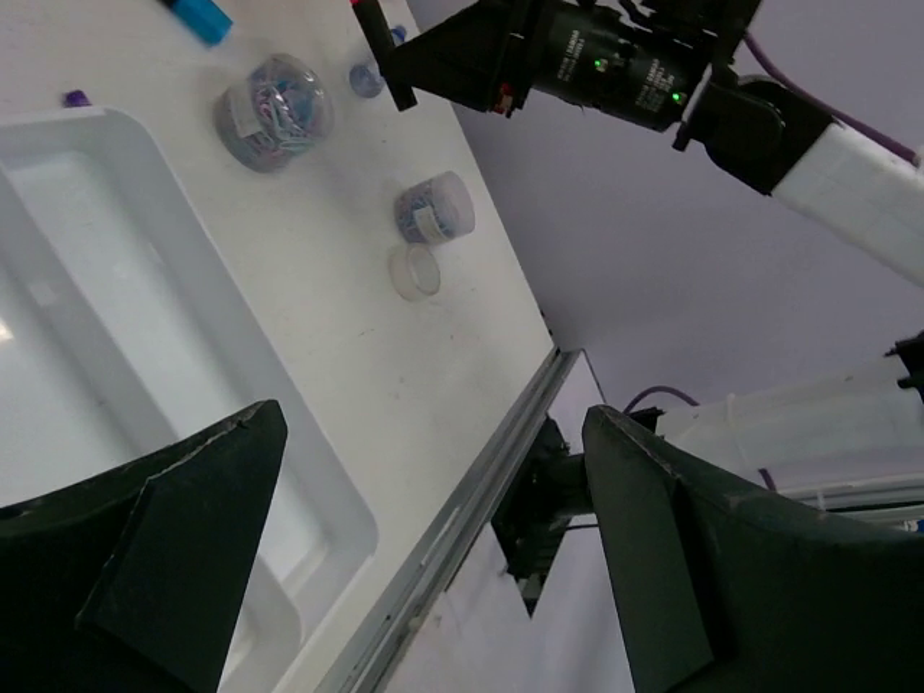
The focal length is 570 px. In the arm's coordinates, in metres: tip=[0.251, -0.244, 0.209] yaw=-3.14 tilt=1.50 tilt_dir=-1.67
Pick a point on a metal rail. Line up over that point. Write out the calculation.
Metal rail: at (477, 493)
Going straight down, the gripper lands at: (76, 523)
Gap right in the picture ≈ 0.318 m
Gap up in the picture ≈ 0.101 m
Picture right, in the arm's axes = (cos(yaw), sin(yaw)) = (cos(-3.14), sin(-3.14)) = (-1.000, -0.002)
Picture up, in the arm's axes = (-sin(yaw), cos(yaw)) = (0.002, -1.000)
Move = gap right × picture right + gap up × picture up = 0.318 × (-1.000, -0.002) + 0.101 × (0.002, -1.000) = (-0.318, -0.102) m
Target = tip + move = (0.251, -0.244) + (-0.318, -0.102) = (-0.067, -0.346) m
Distance to move = √((-0.318)² + (-0.102)²) = 0.334 m
Lined up to begin with (within 0.02 m)? 0.334 ≥ 0.02, so no
